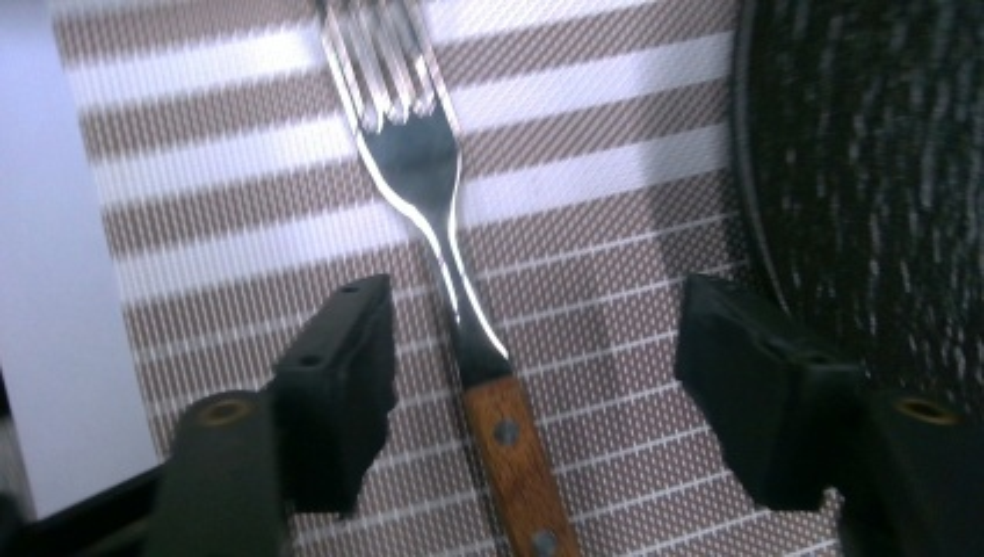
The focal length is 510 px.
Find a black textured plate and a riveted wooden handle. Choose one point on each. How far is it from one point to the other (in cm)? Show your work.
Black textured plate: at (859, 73), depth ≈ 11.8 cm
Riveted wooden handle: at (497, 407), depth ≈ 11.4 cm
Gap in the image plane ≈ 11.5 cm
Depth gap = 11.8 - 11.4 = 0.4 cm
Straight-line distance = √(gap in the image plane² + depth gap²) = √(11.5² + 0.4²) = 11.5 cm
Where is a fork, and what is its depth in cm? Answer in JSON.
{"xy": [377, 45], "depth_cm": 12.0}
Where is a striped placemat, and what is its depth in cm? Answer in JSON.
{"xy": [251, 221], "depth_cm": 11.8}
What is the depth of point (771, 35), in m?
0.110
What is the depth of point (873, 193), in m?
0.120
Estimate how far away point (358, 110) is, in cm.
12.0
